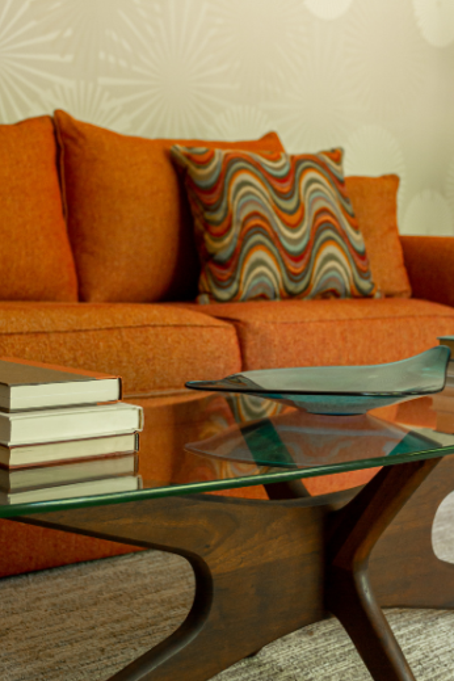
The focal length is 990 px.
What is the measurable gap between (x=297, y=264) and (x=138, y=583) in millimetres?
1177

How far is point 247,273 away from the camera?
2.69 metres

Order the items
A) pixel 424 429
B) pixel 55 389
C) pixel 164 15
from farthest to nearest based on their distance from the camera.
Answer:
pixel 164 15
pixel 424 429
pixel 55 389

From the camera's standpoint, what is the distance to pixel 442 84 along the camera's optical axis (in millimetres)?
4366

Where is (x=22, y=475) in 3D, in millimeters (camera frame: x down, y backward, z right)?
(133, -968, -201)

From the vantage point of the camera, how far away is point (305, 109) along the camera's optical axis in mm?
3828

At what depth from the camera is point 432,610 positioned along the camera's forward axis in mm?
1817

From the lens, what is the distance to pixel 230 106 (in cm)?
359

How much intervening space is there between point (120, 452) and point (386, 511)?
0.42 metres

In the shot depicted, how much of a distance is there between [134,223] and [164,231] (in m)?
0.10

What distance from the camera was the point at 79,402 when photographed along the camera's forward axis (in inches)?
41.7

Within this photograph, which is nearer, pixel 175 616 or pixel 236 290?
pixel 175 616

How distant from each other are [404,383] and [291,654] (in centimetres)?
50

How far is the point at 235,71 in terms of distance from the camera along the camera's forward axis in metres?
3.59

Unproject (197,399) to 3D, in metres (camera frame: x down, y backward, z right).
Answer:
(0.09, -1.56, -0.05)

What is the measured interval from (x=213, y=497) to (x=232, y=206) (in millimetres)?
1633

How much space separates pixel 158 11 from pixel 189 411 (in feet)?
7.42

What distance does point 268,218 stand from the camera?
2.77 metres

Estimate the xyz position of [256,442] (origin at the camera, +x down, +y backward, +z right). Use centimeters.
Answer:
(12, -118, 3)

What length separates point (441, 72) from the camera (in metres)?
4.36

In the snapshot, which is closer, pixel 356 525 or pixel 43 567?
pixel 356 525

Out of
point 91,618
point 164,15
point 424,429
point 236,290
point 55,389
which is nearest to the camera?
point 55,389

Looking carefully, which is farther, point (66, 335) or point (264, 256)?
point (264, 256)
